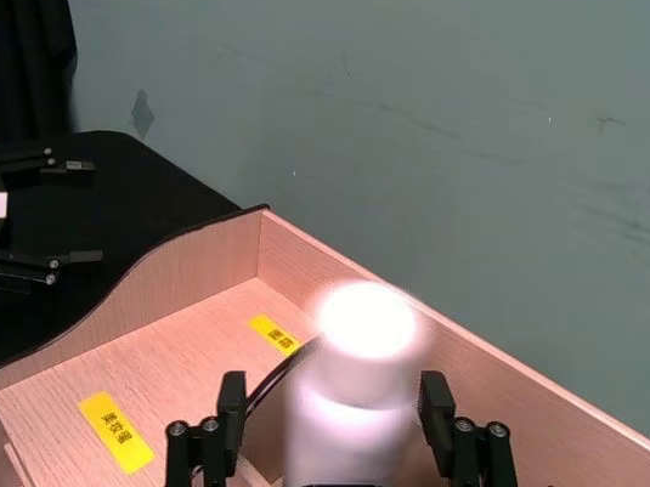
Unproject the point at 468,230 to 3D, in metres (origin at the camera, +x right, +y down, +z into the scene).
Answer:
(0.120, -0.011, 0.403)

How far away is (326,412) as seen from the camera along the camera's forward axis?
0.158 metres

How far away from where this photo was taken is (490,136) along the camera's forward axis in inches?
14.42

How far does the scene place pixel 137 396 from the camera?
24.1 centimetres

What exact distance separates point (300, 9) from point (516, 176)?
260 mm

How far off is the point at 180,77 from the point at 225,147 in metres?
0.123

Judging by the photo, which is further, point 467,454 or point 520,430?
point 520,430

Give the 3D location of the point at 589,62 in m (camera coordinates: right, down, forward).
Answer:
(0.170, -0.116, 0.307)

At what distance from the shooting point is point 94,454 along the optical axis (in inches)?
8.32

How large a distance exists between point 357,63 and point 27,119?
691 mm

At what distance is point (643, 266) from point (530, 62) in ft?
0.516

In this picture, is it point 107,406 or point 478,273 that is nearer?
point 107,406

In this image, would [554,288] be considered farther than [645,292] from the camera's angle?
Yes

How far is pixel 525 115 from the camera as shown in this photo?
0.344m

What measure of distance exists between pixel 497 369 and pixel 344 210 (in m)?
0.287

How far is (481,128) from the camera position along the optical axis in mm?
369

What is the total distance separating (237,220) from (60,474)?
16.3cm

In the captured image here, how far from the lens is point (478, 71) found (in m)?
0.357

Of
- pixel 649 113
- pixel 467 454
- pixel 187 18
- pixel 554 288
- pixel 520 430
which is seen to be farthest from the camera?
pixel 187 18

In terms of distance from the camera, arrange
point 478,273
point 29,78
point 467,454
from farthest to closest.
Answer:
point 29,78
point 478,273
point 467,454

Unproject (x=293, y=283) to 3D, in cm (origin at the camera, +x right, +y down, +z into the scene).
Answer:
(-2.1, 2.6, 31.6)

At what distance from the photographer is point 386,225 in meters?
0.462

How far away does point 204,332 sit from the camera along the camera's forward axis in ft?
0.942
